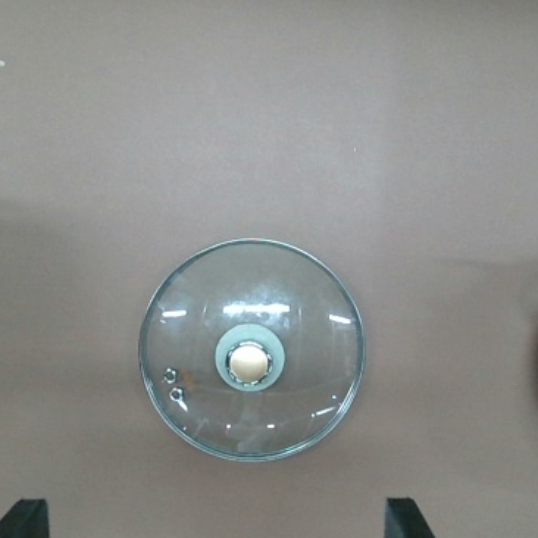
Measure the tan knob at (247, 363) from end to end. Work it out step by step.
Actual span ≈ 3.9 cm
Opposite edges: (234, 377), (262, 349)
Span in pixels = sqrt((262 - 234)^2 + (377 - 349)^2) = 40 px
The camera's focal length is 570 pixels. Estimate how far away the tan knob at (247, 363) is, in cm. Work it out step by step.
Depth = focal length * actual span / span in pixels = 570 * 3.9 / 40 = 55.6 cm
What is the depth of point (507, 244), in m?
0.596
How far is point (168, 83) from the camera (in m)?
0.593
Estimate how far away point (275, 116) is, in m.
0.593
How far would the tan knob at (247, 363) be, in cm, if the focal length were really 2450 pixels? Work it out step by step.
Depth = focal length * actual span / span in pixels = 2450 * 3.9 / 40 = 238.9 cm
